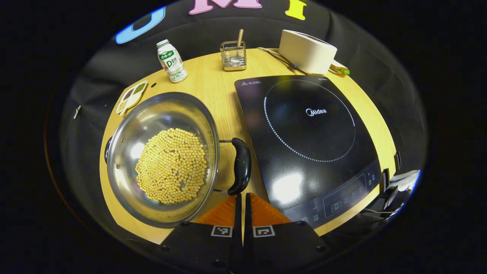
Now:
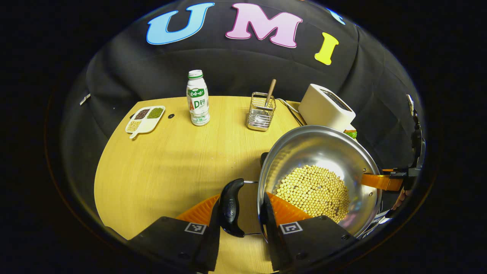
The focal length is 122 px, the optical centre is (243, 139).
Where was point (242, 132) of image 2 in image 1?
[220, 75]
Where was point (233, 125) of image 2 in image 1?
[210, 72]
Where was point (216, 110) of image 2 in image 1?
[194, 67]
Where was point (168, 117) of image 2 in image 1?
[151, 87]
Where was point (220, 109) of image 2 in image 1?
[198, 65]
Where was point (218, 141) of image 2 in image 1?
[196, 88]
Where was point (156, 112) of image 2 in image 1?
[139, 88]
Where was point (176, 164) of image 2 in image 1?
hidden
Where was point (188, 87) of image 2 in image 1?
[159, 54]
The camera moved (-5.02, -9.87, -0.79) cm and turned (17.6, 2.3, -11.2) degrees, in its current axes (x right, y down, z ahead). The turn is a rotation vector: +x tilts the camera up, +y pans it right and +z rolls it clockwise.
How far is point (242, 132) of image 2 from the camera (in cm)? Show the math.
Same point in image 1: (220, 75)
Lens distortion: too large to triangulate
Estimated depth ~ 38.4 cm
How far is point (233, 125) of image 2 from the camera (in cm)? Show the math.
Same point in image 1: (210, 72)
Lens distortion: too large to triangulate
Estimated depth ~ 40.4 cm
